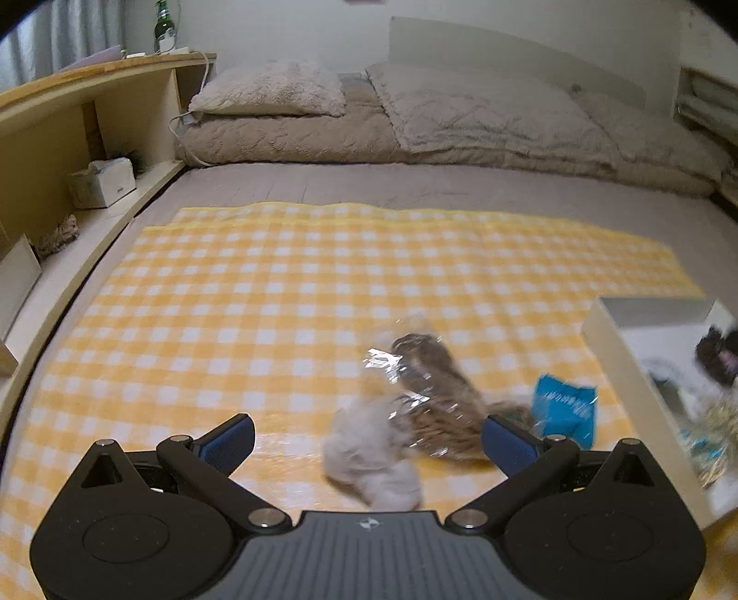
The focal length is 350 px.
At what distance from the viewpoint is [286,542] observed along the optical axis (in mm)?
53

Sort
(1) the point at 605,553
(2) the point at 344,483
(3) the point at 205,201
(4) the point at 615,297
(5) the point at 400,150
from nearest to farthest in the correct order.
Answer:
(1) the point at 605,553, (2) the point at 344,483, (4) the point at 615,297, (3) the point at 205,201, (5) the point at 400,150

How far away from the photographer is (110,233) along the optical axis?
1.393 feet

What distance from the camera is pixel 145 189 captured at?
1.791 feet

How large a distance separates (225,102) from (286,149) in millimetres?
202

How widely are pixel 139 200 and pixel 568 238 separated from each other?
78.9cm

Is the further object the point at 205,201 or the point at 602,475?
the point at 205,201

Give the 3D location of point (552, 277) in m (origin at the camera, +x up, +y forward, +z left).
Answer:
(0.083, 0.426, -0.256)

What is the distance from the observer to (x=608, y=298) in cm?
32.3

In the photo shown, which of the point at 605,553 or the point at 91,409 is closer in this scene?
the point at 605,553

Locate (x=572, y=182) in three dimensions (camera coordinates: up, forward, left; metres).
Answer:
(0.418, 0.741, -0.549)

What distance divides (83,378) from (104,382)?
31 millimetres

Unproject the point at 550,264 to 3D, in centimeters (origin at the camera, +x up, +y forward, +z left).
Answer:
(10.7, 44.9, -26.8)

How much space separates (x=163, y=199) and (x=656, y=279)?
0.944 m

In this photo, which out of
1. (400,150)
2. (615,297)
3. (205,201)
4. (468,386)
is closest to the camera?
(468,386)

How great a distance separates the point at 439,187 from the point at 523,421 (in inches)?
21.09

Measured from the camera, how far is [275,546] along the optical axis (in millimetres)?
51

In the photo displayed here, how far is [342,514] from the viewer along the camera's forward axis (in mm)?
62

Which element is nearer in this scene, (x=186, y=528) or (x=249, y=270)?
(x=186, y=528)

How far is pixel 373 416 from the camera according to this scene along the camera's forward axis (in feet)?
0.715

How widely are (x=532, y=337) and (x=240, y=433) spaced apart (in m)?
0.325

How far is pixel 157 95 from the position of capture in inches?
21.77

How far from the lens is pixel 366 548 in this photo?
5.2 cm
